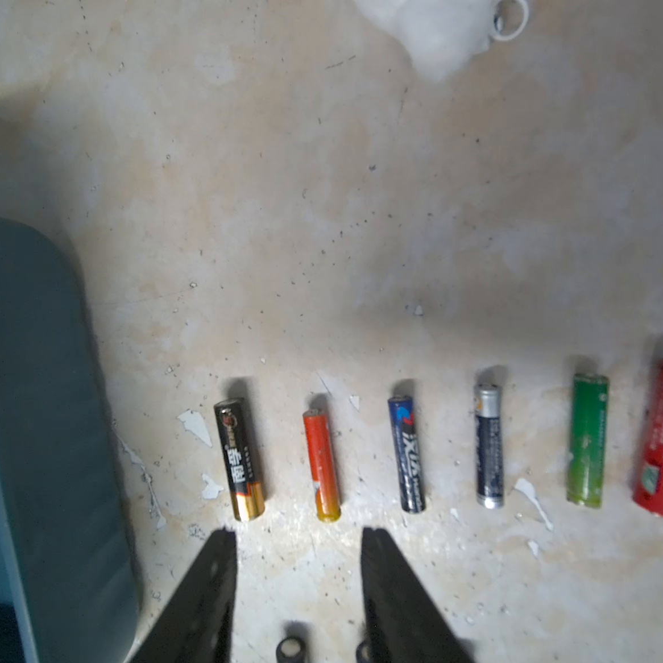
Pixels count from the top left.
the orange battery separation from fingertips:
2.6 inches
